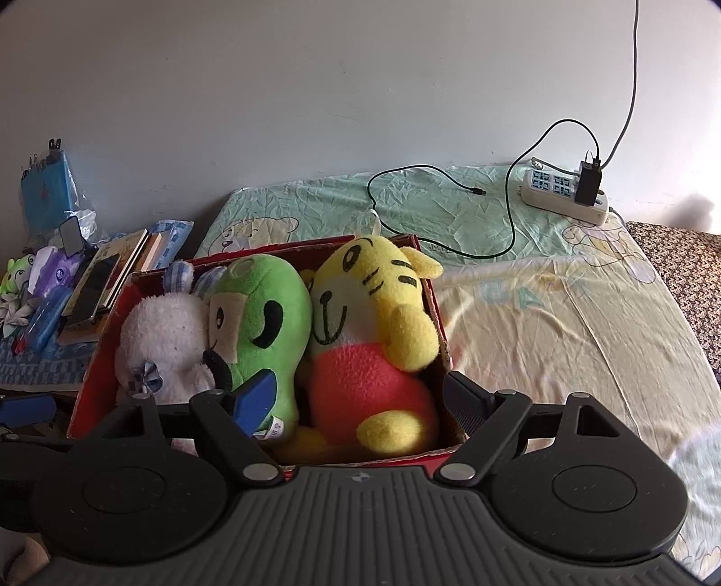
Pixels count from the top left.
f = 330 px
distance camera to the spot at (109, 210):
66.6cm
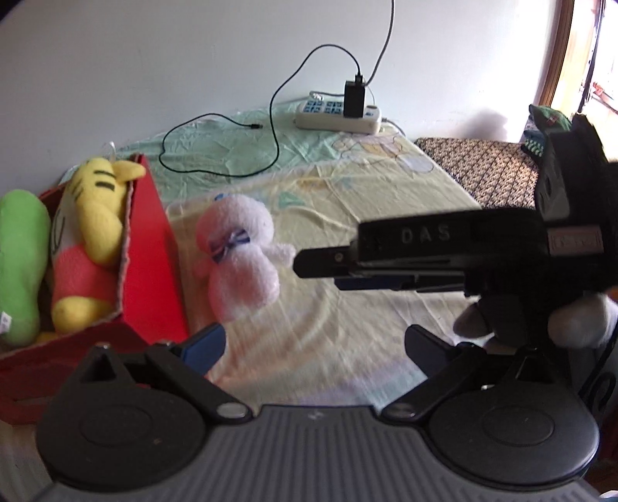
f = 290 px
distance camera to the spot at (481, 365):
7.9cm
